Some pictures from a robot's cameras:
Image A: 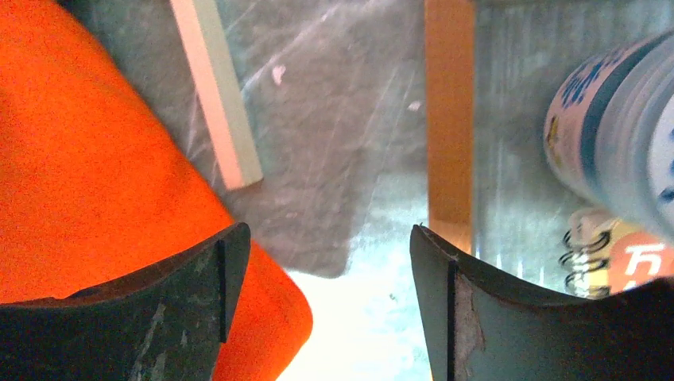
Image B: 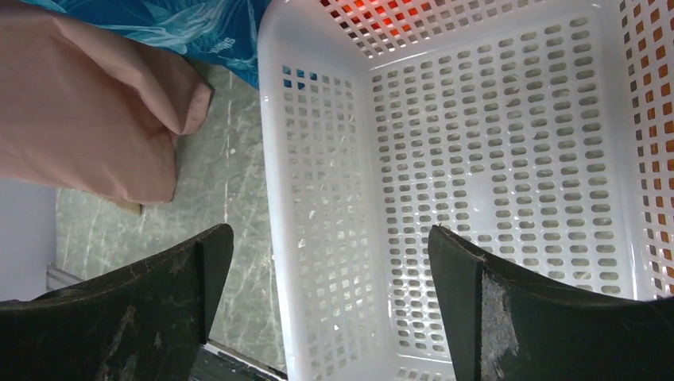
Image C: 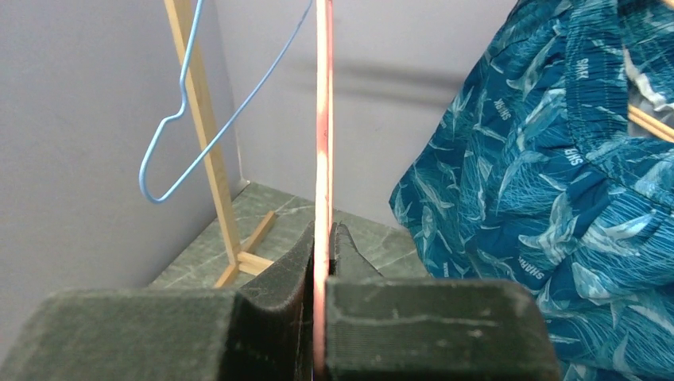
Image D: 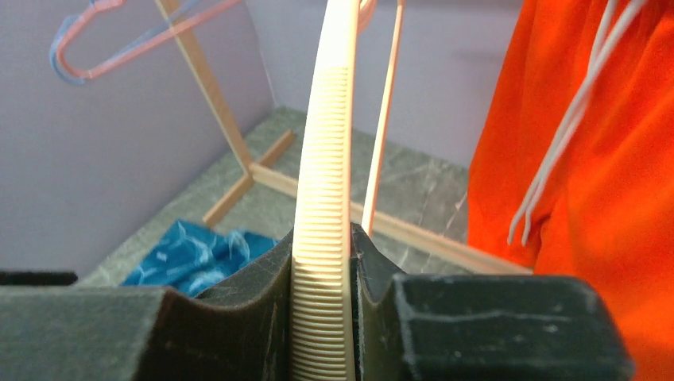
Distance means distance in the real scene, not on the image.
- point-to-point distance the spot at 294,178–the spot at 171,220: 0.254 metres
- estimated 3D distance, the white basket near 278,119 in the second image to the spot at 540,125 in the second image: 0.202 metres
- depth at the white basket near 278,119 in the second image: 0.260 metres
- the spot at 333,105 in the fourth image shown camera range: 0.110 metres
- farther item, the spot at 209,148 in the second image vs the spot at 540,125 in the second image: the spot at 209,148 in the second image
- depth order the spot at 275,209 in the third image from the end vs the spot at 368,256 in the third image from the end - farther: the spot at 368,256 in the third image from the end
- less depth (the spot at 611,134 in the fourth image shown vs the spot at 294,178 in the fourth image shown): the spot at 611,134 in the fourth image shown
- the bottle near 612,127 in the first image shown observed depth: 0.104 metres
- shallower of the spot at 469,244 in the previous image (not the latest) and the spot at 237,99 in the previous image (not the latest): the spot at 469,244 in the previous image (not the latest)
